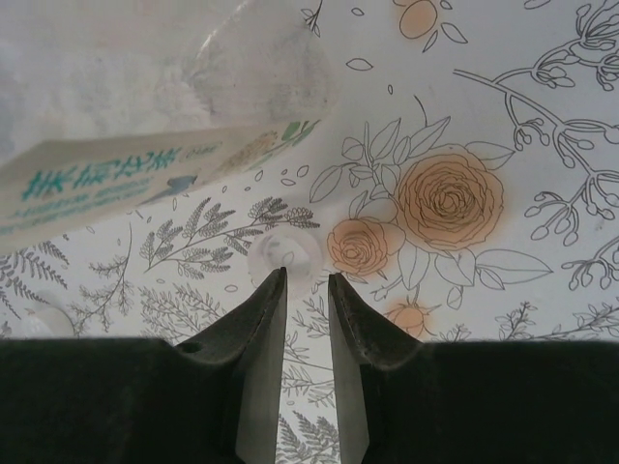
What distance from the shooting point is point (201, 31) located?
0.527 feet

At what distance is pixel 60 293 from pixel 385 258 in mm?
224

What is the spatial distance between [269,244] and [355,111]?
0.237 feet

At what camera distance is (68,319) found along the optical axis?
261 millimetres

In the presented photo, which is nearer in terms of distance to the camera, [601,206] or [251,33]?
[601,206]

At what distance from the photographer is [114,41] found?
0.178 metres

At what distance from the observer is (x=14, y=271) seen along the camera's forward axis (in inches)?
10.53

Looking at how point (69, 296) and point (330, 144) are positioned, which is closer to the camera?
point (330, 144)

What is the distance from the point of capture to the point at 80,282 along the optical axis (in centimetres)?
24.3

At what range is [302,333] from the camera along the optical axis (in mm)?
189

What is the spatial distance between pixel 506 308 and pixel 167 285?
0.171m

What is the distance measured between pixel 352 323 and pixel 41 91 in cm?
21.8

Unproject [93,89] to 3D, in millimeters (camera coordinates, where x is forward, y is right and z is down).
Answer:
(192, -111, -72)

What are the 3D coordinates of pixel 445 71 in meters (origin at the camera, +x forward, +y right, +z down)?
(0.131, 0.047, -0.055)

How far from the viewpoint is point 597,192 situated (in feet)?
0.412

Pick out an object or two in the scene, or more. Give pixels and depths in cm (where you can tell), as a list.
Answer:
- teal-labelled bottle [146,145]
- translucent cap [276,253]: 18.0 cm

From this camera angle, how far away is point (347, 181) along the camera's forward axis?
0.514 feet

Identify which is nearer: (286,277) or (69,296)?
(286,277)
